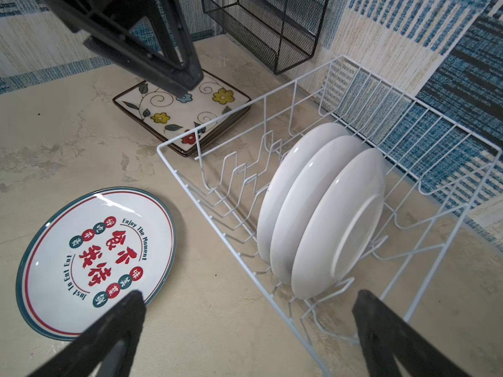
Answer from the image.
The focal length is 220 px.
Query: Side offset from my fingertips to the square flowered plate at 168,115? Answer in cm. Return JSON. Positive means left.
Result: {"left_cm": 17.3}
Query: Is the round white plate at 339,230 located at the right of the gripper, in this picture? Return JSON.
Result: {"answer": true}
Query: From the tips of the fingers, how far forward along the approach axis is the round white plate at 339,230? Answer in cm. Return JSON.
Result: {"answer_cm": 12.0}
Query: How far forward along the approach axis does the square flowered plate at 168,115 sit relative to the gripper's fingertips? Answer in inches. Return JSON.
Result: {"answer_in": 15.7}
